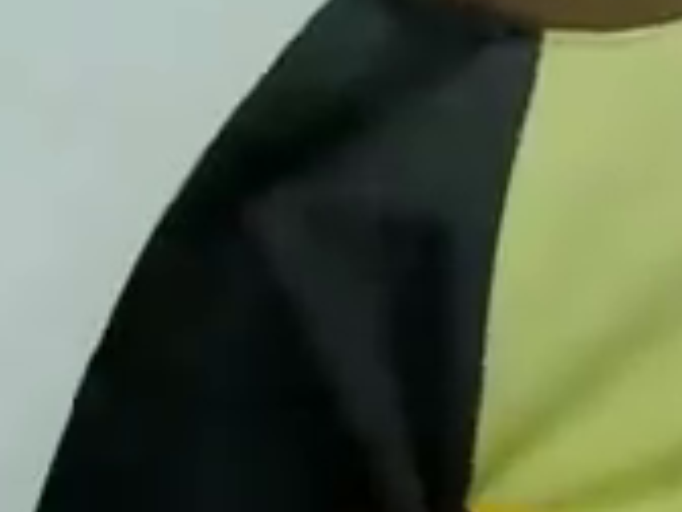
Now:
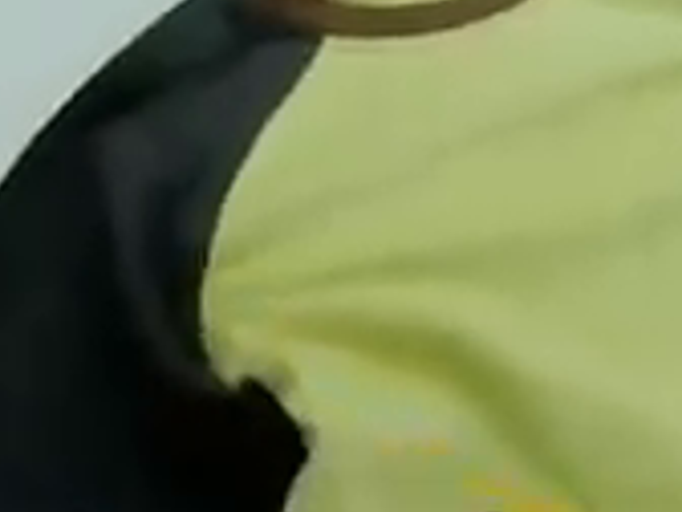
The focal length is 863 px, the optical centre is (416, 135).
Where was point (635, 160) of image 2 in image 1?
out of view
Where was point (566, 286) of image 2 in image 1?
out of view
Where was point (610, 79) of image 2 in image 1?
out of view
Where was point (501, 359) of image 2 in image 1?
out of view
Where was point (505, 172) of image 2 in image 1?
out of view
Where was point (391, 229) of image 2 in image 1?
out of view
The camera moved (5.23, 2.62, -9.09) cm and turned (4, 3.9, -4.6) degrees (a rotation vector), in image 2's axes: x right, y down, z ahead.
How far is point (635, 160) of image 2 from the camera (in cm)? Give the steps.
In image 1: out of view, so can't triangulate
Depth by eye ≈ 25.8 cm
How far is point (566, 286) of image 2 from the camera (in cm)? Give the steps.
In image 1: out of view, so can't triangulate
Depth by eye ≈ 21.5 cm
